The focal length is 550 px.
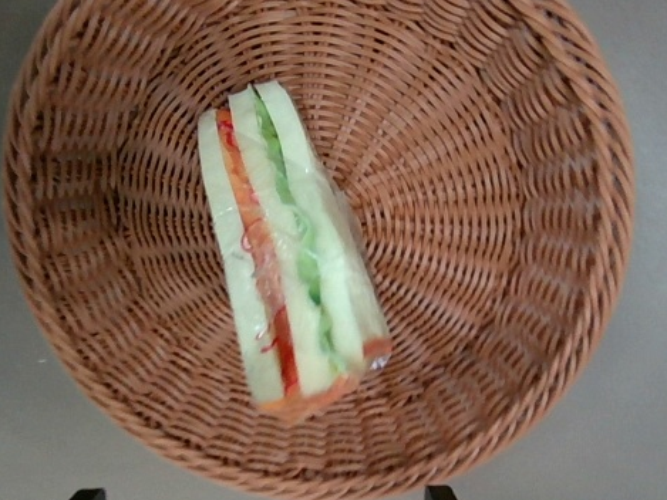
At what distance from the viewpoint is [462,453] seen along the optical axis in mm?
271

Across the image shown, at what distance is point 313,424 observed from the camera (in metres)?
0.311

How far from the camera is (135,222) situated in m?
0.303

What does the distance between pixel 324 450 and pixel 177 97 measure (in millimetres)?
203

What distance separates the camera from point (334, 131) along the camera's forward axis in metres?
0.281

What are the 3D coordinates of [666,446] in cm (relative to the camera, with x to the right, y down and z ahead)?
(20.3, 12.0, 32.5)

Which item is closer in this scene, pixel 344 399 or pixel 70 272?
pixel 70 272

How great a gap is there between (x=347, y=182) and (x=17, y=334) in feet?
0.744

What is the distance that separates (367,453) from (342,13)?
226 mm

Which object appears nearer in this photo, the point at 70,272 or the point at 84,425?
the point at 70,272

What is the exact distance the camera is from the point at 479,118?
0.275 meters

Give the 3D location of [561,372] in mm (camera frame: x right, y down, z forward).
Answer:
(109, 59, 259)

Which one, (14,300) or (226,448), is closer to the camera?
(226,448)

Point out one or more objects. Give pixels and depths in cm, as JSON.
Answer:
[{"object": "wicker", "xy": [495, 185], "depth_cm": 28.2}, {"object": "sandwich", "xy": [289, 264], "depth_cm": 21.2}]

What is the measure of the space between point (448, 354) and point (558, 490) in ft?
0.411

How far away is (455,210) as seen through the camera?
0.287 metres

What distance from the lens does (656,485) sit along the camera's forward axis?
1.087 ft

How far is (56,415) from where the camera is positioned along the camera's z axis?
35.3 centimetres
